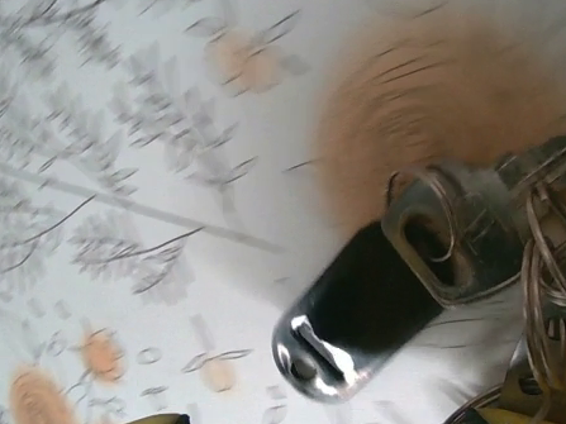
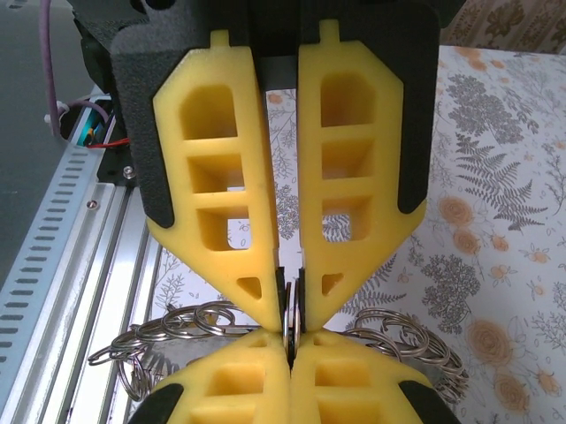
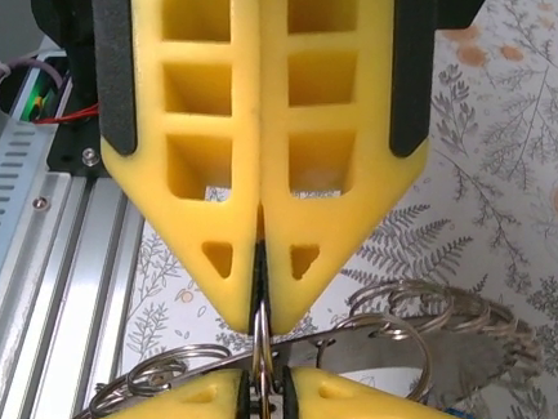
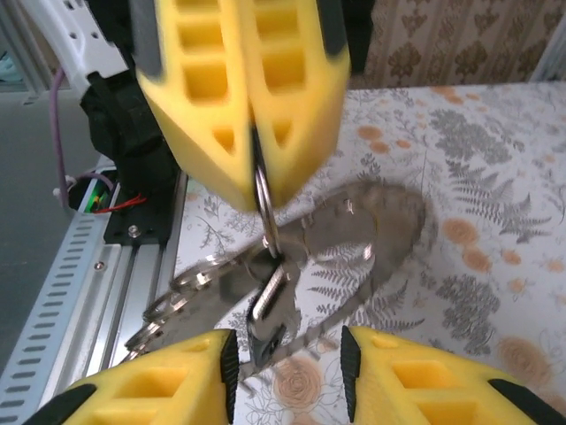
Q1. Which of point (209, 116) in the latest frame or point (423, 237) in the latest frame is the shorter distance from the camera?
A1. Point (209, 116) in the latest frame

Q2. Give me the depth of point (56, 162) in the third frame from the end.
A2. Approx. 38.4 centimetres

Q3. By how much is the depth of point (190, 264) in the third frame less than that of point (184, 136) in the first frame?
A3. 4.0 centimetres

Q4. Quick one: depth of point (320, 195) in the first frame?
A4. Approx. 10.2 centimetres

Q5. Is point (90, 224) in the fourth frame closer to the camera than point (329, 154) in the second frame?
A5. No

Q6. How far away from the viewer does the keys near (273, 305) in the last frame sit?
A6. Approx. 9.5 centimetres

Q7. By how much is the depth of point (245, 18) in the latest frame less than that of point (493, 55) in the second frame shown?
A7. 51.6 centimetres

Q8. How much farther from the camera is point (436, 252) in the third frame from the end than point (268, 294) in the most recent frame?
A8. 27.0 centimetres

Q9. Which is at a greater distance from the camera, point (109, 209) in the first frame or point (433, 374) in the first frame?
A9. Point (109, 209) in the first frame

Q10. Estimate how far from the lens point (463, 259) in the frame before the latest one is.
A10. Approx. 35.1 centimetres

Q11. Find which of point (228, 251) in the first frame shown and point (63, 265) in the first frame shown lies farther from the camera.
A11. Point (63, 265) in the first frame shown

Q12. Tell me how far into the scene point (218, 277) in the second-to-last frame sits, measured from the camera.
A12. Approx. 8.1 centimetres

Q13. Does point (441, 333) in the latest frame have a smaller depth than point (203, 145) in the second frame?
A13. No

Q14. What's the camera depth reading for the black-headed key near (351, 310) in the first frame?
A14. Approx. 10.2 centimetres

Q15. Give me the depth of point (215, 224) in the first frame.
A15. Approx. 11.9 centimetres

